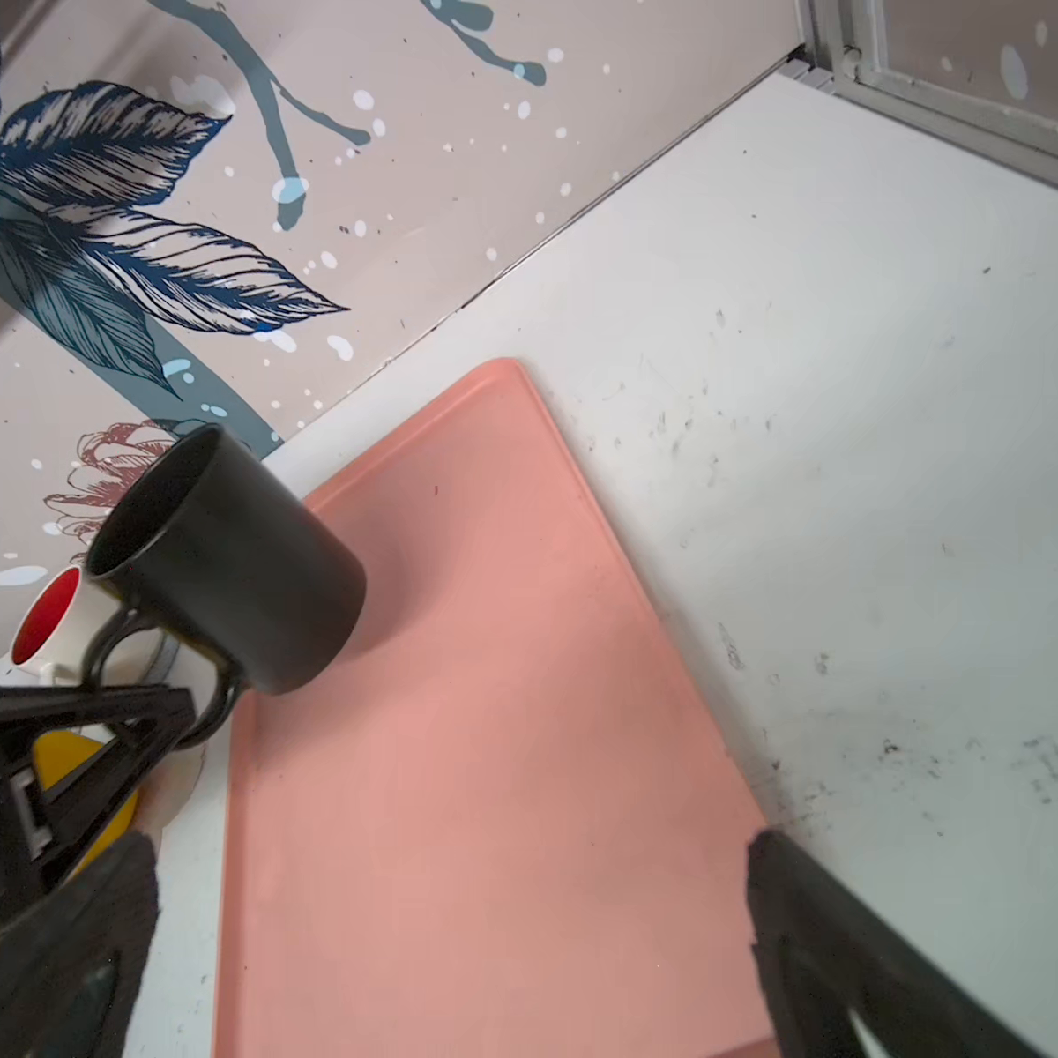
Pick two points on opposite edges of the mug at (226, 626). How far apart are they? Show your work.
Physical size ≈ 11.8 cm
Edges: (110, 513), (292, 690)
Size in pixels = √((292 − 110)² + (690 − 513)²) = 254 px
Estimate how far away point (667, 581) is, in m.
0.282
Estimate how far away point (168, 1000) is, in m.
0.323
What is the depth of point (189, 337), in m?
0.555
